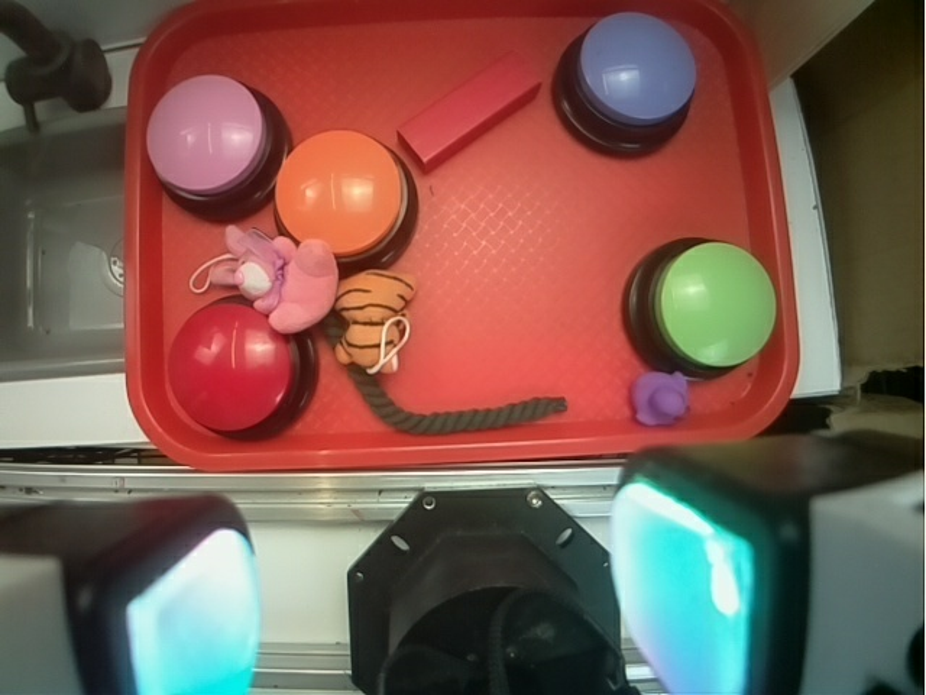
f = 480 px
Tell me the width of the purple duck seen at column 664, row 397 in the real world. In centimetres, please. I'd say 3 centimetres.
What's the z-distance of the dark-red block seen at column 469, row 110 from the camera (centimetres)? Looks like 30 centimetres.
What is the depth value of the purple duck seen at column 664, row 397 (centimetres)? It's about 29 centimetres away.
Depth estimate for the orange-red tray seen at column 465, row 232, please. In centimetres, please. Maybe 31 centimetres.
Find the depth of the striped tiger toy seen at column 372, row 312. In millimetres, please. 271 millimetres from the camera.
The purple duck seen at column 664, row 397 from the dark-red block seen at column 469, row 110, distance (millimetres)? Around 216 millimetres, point to point.
